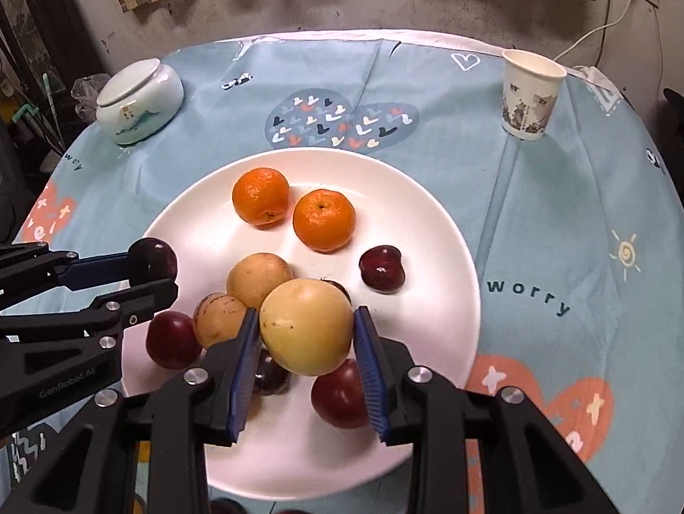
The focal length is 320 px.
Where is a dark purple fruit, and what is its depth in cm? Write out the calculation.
Pixel: (380, 263)
Opposite edges: (377, 246), (386, 292)
Span in the image = sqrt((386 - 377)^2 + (292 - 246)^2) = 47 px
Physical span: about 3.0 cm
Depth = focal length * physical span / span in the image = 320 * 3.0 / 47 = 20.4 cm
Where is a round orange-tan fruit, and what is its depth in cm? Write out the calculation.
Pixel: (323, 213)
Opposite edges: (293, 214), (354, 227)
Span in the image = sqrt((354 - 293)^2 + (227 - 214)^2) = 62 px
Physical span: about 4.4 cm
Depth = focal length * physical span / span in the image = 320 * 4.4 / 62 = 22.7 cm
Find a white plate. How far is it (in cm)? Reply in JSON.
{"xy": [289, 455], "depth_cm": 15.6}
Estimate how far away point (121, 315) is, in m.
0.122
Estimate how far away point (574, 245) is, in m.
0.191
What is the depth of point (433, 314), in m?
0.186
